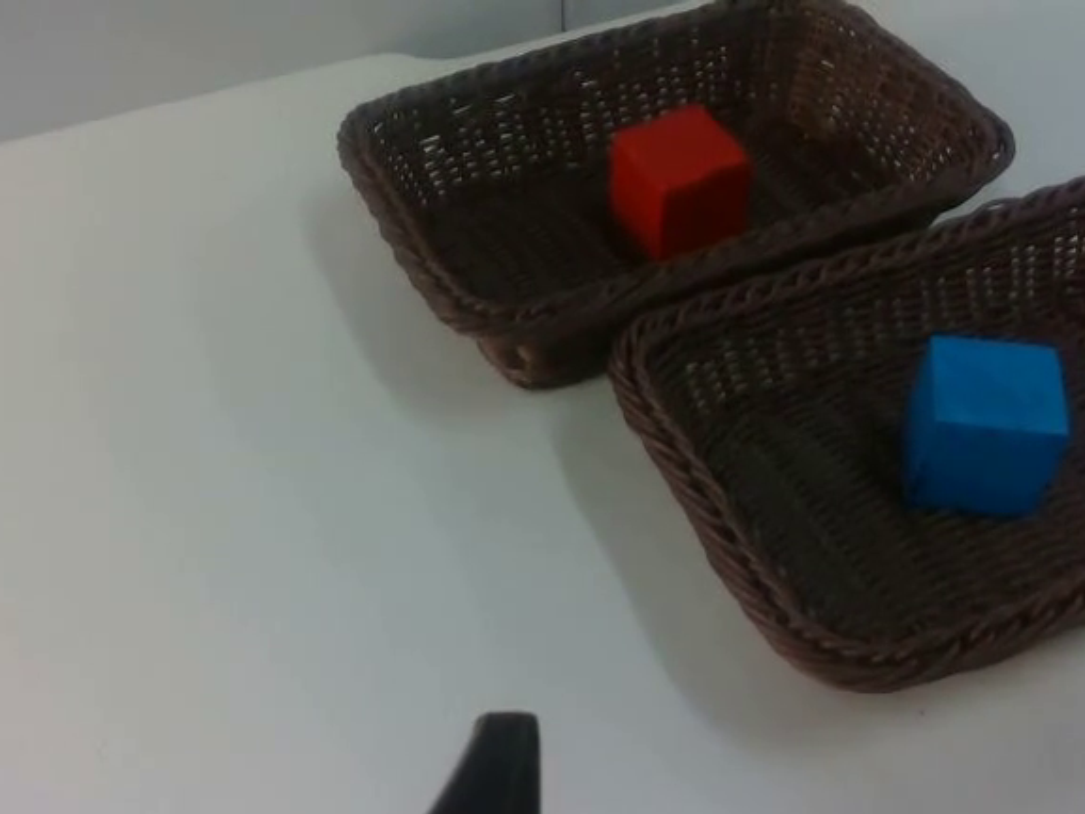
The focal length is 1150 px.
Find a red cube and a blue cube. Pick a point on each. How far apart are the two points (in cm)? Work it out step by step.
Red cube: pixel (680, 179), depth ≈ 53.7 cm
Blue cube: pixel (984, 424), depth ≈ 43.7 cm
Gap across the image ≈ 15.5 cm
Depth gap = 53.7 - 43.7 = 10.0 cm
Straight-line distance = √(gap across the image² + depth gap²) = √(15.5² + 10.0²) = 18.4 cm
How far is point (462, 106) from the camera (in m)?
0.59
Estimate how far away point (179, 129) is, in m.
0.70
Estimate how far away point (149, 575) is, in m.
0.49
